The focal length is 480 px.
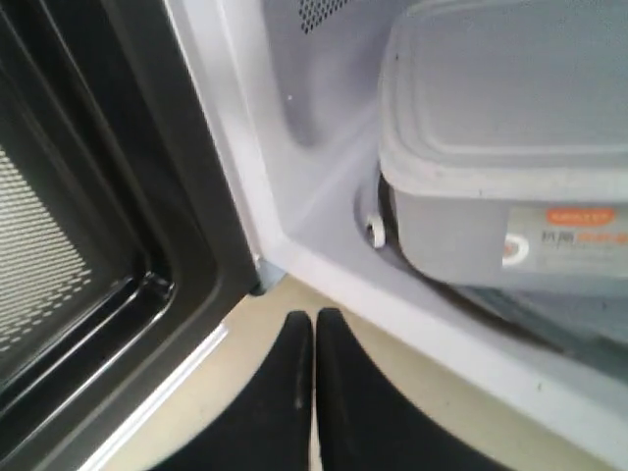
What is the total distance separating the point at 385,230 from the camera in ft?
0.716

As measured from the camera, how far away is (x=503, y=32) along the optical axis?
19.5 centimetres

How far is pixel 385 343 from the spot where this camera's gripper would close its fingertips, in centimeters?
12.6

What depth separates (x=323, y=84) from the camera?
232mm

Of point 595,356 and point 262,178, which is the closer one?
point 595,356

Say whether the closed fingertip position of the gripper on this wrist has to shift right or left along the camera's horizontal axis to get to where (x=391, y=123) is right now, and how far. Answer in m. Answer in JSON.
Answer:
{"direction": "right", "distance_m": 0.028}

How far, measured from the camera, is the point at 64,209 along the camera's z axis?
0.176 meters

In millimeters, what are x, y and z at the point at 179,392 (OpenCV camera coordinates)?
(-62, 83, 228)

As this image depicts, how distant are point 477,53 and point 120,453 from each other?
0.220 meters

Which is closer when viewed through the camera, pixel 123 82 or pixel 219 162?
pixel 123 82

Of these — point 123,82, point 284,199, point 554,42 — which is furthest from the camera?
point 284,199

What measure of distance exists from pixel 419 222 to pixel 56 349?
5.86 inches

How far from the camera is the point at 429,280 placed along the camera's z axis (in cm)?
20.0

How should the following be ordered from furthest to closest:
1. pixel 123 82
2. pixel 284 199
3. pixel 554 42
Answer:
pixel 284 199 → pixel 554 42 → pixel 123 82

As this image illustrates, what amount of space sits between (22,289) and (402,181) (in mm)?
142

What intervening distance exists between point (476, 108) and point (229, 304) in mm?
141

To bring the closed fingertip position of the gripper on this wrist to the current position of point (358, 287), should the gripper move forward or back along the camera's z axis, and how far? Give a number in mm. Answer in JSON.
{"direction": "forward", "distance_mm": 88}

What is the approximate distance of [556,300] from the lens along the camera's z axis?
0.181 m

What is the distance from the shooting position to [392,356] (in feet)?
0.761

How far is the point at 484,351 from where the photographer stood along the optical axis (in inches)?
7.09

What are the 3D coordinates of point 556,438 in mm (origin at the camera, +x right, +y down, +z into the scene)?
(100, 92, 200)

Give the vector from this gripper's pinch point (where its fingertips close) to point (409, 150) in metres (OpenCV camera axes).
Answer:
(0.033, -0.054, 0.042)

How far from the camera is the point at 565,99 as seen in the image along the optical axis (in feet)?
0.532

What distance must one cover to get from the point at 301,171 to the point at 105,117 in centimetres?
9.0

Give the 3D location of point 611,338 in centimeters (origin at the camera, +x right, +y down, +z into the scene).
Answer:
(10.4, 4.3, 17.0)

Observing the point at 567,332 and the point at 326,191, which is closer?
the point at 567,332

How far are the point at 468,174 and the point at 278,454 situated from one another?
4.71 inches
